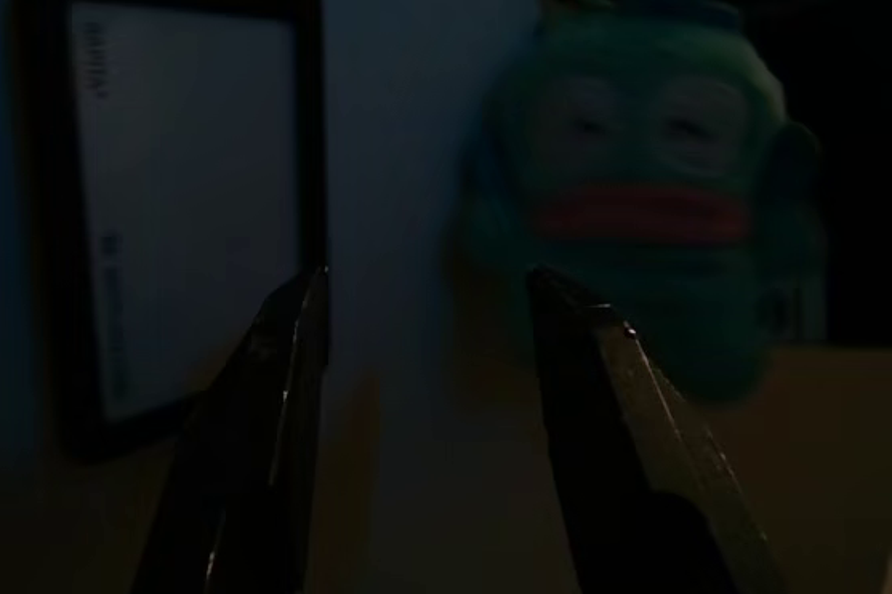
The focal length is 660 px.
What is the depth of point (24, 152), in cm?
12.6
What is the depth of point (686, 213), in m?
0.165
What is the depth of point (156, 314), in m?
0.138
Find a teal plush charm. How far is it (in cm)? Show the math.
Pixel: (641, 164)
Opposite edges: (506, 75), (819, 267)
Size in pixels = √((819 - 506)² + (267 - 75)²) = 367 px
Physical size ≈ 9.9 cm
Depth = focal length × physical size / size in pixels = 660 × 9.9 / 367 = 17.8 cm
